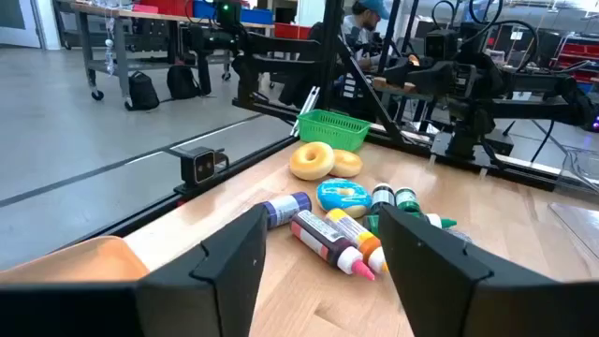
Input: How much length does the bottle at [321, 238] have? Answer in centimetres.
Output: about 12.0 cm
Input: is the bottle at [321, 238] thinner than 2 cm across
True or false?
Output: false
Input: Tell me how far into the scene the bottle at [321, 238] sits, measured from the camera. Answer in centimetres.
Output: about 35.0 cm
